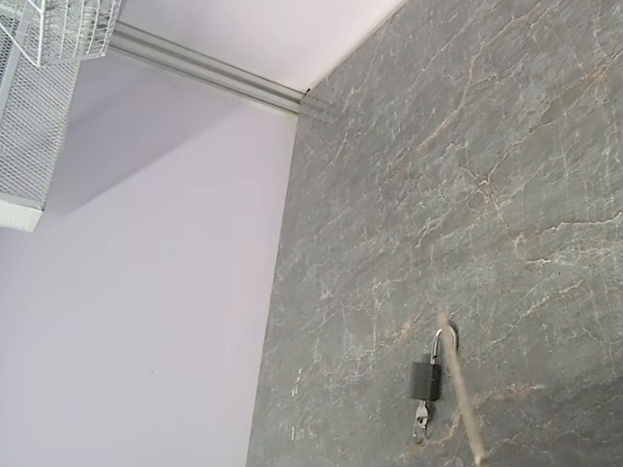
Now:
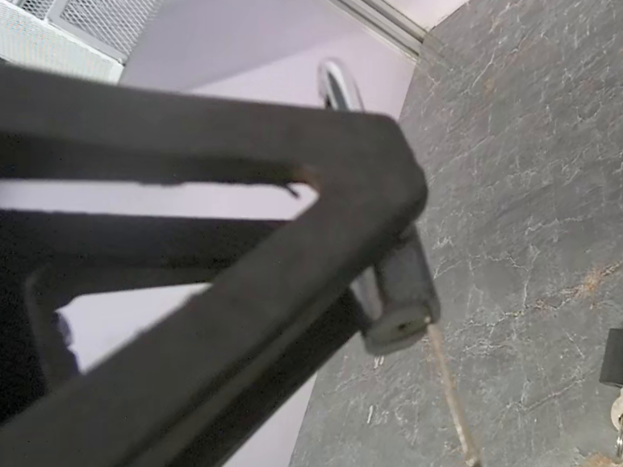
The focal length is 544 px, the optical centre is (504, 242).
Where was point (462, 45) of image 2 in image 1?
[326, 119]
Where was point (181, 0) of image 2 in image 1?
[77, 120]
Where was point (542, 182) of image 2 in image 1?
[380, 250]
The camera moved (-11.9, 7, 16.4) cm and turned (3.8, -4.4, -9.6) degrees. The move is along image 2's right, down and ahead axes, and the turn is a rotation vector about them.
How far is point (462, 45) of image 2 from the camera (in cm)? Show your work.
Same point in image 1: (326, 119)
Lens distortion: small, but non-square pixels can throw off triangulation
Depth ≈ 64.7 cm
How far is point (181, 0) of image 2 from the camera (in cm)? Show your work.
Same point in image 1: (77, 120)
Lens distortion: small, but non-square pixels can throw off triangulation
Depth ≈ 64.6 cm
